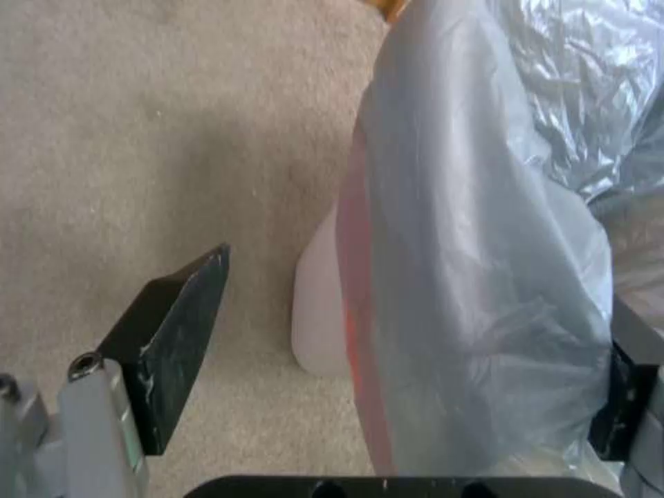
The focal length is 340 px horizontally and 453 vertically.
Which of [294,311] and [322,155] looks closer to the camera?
[294,311]

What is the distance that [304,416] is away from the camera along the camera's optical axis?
0.339 m

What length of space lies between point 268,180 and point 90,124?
17.2 centimetres

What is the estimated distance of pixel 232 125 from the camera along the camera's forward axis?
0.371 meters

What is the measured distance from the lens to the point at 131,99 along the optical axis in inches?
13.33

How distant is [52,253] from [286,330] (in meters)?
0.212

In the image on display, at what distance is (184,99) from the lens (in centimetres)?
35.8

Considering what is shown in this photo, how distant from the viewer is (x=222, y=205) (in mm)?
351

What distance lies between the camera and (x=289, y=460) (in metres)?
0.326

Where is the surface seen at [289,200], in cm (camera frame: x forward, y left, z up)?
(37.8, 4.9, 4.3)

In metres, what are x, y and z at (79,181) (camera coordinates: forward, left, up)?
(0.309, 0.234, 0.048)

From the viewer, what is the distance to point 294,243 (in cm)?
37.1

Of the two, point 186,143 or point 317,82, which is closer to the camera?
point 186,143

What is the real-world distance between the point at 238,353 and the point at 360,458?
0.150 metres

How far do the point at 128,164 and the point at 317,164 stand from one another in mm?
196

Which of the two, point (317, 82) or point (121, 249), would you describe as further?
point (317, 82)

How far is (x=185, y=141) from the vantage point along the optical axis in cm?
35.0
